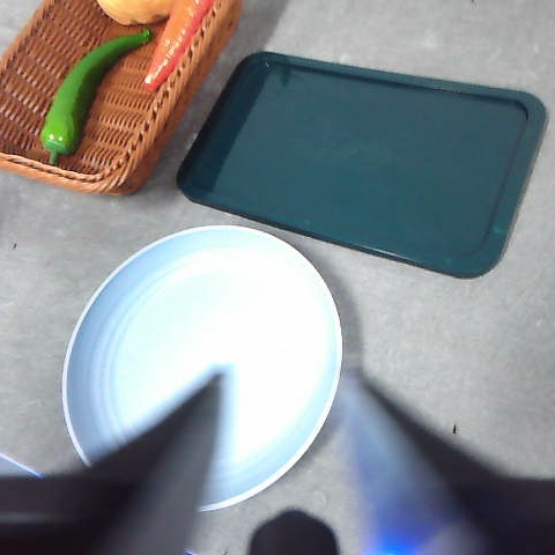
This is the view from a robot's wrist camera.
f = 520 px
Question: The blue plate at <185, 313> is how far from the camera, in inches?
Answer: 15.6 in

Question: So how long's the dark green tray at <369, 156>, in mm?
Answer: 271 mm

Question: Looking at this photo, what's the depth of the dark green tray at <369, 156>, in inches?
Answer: 16.2 in

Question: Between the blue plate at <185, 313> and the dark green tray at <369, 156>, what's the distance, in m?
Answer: 0.189 m

